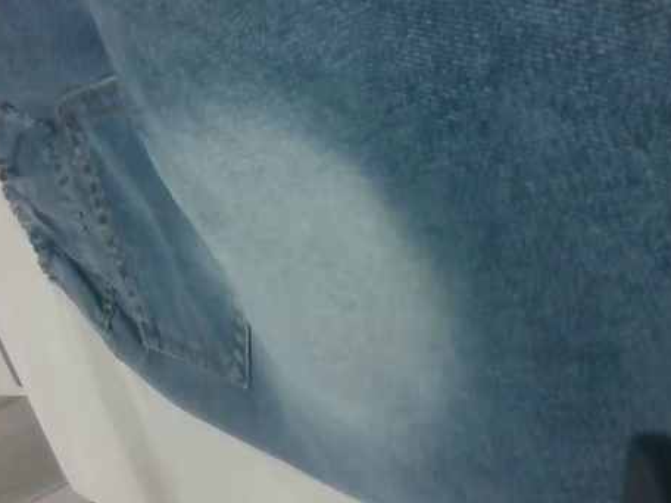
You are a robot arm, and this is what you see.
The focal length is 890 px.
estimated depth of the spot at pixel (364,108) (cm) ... 18.0
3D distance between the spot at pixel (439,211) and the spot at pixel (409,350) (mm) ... 40
